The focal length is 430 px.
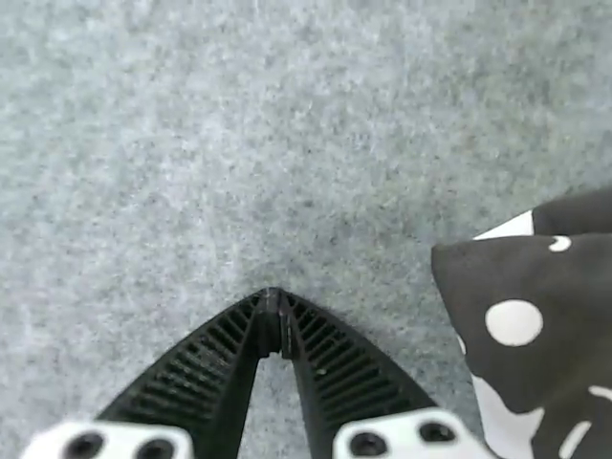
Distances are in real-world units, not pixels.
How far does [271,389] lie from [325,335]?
1.17 inches

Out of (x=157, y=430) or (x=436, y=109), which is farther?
(x=436, y=109)

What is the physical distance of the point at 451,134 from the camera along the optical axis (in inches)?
4.40

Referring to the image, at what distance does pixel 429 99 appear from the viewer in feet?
0.36

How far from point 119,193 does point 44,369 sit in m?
0.06

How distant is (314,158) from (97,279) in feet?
0.23

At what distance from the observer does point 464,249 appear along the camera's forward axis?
11.0 centimetres

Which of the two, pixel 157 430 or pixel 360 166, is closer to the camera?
pixel 157 430

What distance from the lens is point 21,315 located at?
0.12 meters

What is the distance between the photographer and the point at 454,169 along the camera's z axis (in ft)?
0.37

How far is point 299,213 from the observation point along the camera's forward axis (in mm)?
116

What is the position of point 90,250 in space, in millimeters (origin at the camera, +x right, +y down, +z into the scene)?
(-57, 7, 121)

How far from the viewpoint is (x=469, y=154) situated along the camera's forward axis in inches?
4.42

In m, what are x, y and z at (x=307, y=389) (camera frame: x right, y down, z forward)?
(0.003, 0.034, 0.091)

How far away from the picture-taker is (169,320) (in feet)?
0.40

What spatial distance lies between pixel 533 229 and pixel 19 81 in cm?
13.9

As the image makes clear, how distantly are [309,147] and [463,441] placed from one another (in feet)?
0.24

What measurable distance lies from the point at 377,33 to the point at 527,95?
1.60 inches

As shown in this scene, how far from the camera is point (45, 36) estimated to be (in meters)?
0.11

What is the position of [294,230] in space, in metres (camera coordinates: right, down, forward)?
(0.000, 0.001, 0.117)
